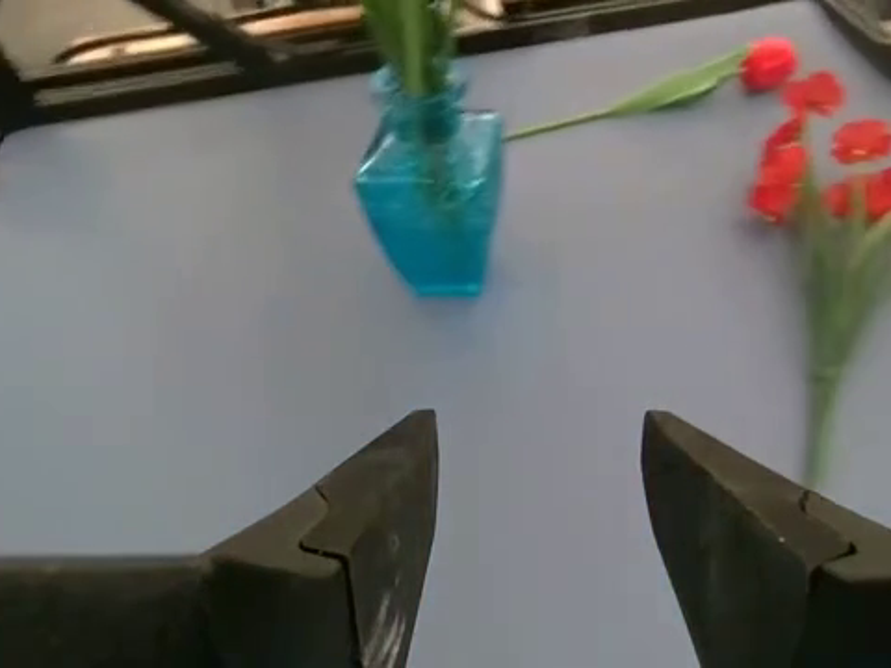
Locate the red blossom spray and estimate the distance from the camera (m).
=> (860, 195), 0.36m
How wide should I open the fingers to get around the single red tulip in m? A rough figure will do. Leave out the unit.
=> 0.04
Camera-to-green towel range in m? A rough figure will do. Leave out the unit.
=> No green towel visible.
